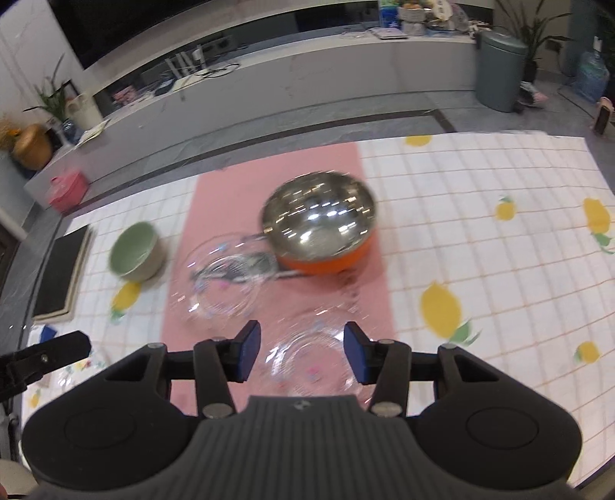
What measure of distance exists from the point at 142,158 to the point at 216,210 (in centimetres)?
140.0

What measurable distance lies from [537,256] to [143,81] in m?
1.888

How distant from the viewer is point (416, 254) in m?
0.330

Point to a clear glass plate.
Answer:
[311,362]

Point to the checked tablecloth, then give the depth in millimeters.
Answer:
(480,239), 320 millimeters

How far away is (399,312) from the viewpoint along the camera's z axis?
299mm

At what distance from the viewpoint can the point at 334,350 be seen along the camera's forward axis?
29.3 centimetres

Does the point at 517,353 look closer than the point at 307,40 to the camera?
Yes

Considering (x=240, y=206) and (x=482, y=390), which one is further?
(x=240, y=206)

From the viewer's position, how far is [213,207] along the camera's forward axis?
1.472 feet

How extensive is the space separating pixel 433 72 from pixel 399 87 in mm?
209

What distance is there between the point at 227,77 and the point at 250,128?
295 mm

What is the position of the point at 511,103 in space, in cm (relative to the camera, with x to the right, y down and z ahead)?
(103.5, -77.9, 99.6)

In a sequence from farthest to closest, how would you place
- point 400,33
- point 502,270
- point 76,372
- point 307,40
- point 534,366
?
point 307,40, point 400,33, point 76,372, point 502,270, point 534,366

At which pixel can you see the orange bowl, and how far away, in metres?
(318, 230), 0.334 metres

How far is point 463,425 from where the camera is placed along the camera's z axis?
0.155 feet

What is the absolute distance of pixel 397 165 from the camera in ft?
1.351

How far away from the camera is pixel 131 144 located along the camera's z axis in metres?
1.353

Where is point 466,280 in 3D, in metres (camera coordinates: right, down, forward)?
(0.190, 0.024, 0.298)

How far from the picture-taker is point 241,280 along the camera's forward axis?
362 mm
